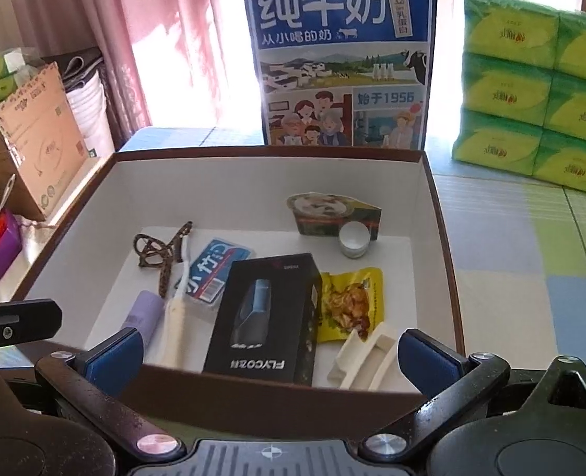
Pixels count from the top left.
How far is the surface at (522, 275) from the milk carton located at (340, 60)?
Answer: 32.4 centimetres
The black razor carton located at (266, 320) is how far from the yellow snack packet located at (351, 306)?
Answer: 9.0 centimetres
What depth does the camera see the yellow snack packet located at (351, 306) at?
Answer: 35.9 centimetres
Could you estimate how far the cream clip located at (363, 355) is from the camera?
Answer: 31.2 centimetres
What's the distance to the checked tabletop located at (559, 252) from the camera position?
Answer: 39.9 centimetres
